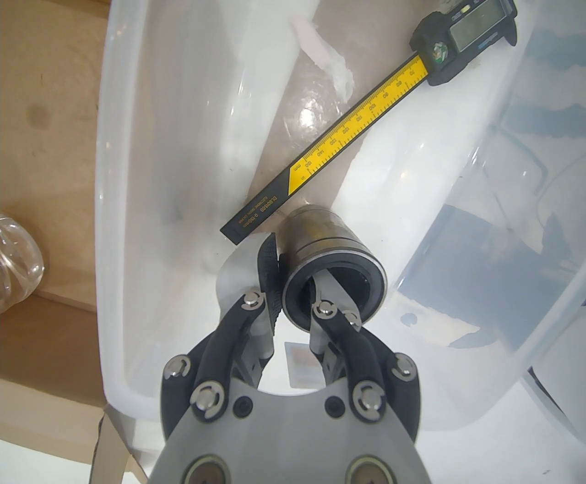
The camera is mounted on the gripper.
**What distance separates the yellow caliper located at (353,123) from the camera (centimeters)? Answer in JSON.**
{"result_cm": 12.9}

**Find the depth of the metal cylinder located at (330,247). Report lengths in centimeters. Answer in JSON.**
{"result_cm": 10.8}

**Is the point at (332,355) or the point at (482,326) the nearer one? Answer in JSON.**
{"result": "point at (332,355)"}

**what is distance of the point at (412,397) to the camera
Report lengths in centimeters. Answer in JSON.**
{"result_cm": 6.4}

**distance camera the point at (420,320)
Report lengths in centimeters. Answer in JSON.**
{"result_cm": 20.3}

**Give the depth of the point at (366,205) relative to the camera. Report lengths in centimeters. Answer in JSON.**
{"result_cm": 16.0}

